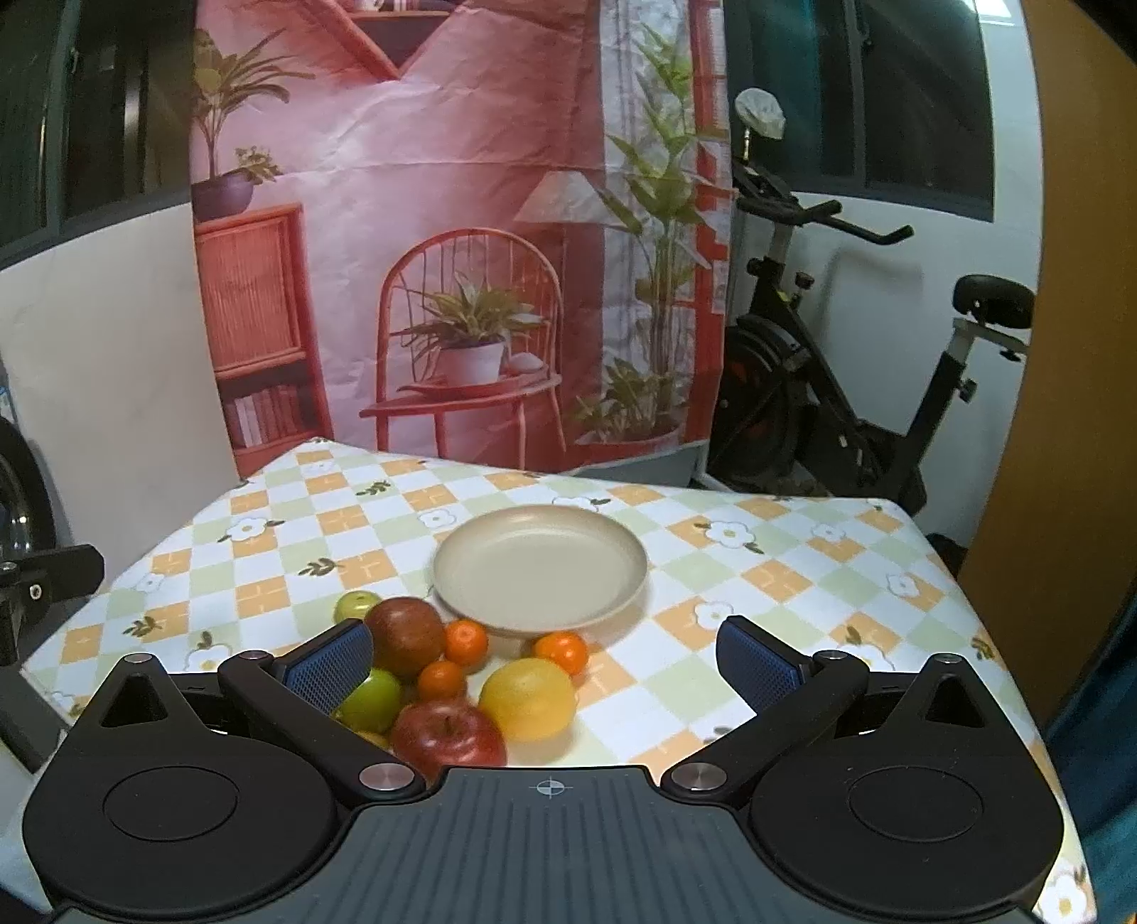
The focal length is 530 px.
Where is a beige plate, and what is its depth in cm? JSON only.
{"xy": [539, 569], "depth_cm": 50.6}
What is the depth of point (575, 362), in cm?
122.9
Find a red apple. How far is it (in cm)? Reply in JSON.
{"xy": [440, 733], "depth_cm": 28.1}
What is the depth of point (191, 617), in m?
0.43
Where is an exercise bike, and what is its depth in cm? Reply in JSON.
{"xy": [783, 412], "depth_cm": 136.2}
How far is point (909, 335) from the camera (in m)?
1.17
